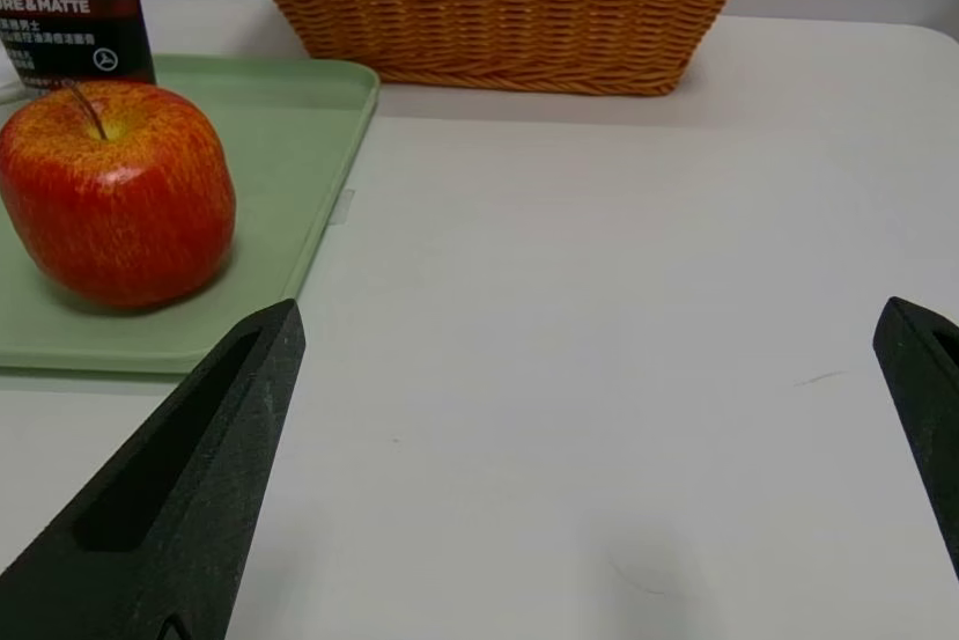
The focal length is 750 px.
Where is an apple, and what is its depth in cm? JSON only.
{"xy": [107, 155], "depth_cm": 24.5}
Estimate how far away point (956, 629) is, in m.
0.203
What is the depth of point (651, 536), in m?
0.223
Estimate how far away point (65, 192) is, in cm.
24.1
